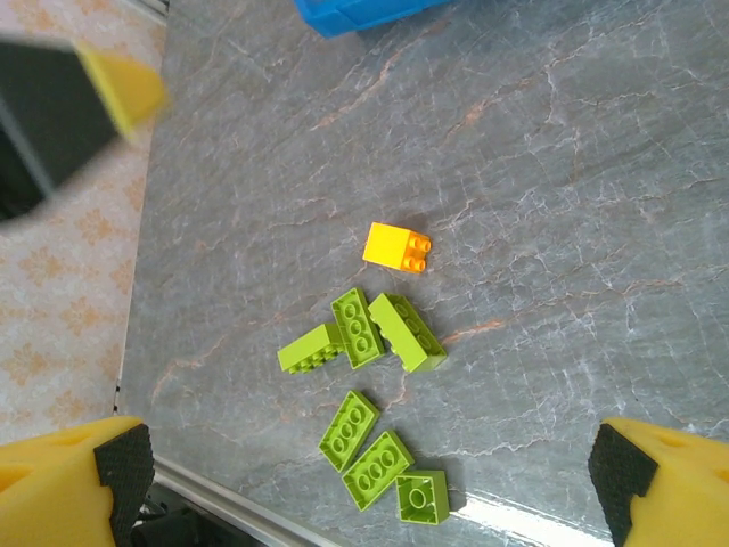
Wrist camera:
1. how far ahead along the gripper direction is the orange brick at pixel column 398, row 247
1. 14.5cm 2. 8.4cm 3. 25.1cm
3
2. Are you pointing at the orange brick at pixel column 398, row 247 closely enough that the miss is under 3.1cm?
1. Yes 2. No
2
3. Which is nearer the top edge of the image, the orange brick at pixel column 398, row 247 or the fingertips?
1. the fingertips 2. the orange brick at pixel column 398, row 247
2
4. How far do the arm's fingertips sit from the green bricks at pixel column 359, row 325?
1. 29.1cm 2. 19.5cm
1
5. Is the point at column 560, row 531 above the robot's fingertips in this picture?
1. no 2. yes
1
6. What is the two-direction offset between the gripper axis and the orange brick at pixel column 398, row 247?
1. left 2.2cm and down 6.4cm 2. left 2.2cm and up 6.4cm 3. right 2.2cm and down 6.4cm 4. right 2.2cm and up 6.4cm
3
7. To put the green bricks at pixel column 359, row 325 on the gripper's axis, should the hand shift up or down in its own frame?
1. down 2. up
1
